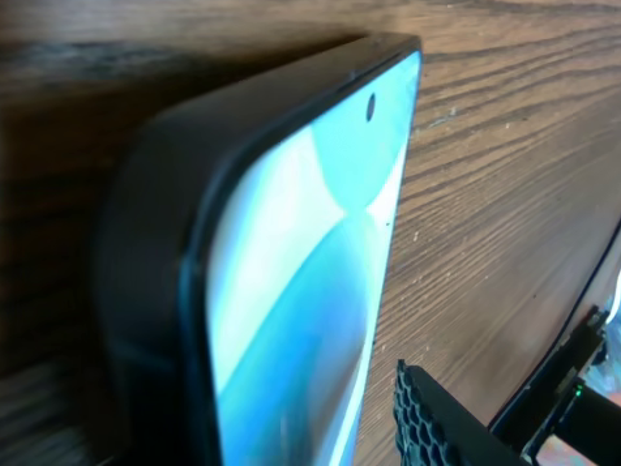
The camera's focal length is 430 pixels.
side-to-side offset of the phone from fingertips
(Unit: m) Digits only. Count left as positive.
0.007
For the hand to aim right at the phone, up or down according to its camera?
up
